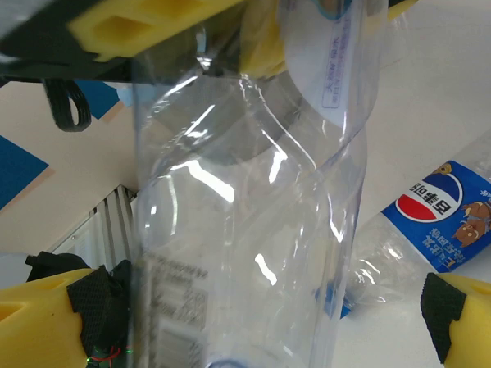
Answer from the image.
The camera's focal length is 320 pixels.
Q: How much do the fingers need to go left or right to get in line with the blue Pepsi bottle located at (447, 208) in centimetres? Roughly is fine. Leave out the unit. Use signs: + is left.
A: -14
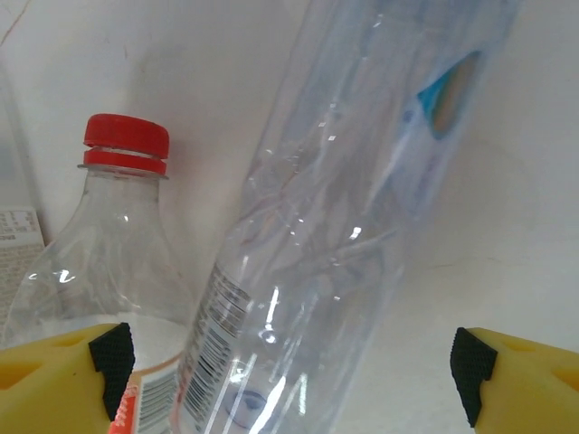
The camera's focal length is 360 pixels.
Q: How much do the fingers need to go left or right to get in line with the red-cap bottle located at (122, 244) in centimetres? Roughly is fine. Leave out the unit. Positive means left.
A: +6
